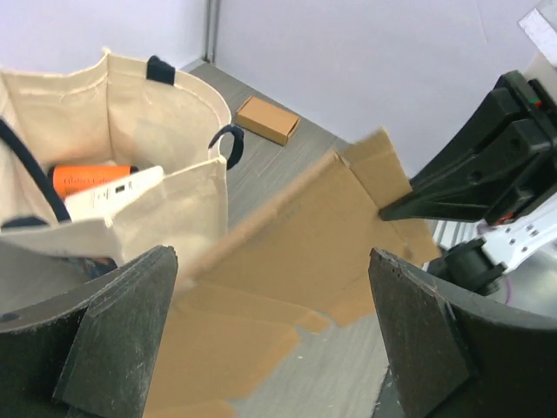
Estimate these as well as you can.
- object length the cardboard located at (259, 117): 13.6 centimetres
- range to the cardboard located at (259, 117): 78.0 centimetres
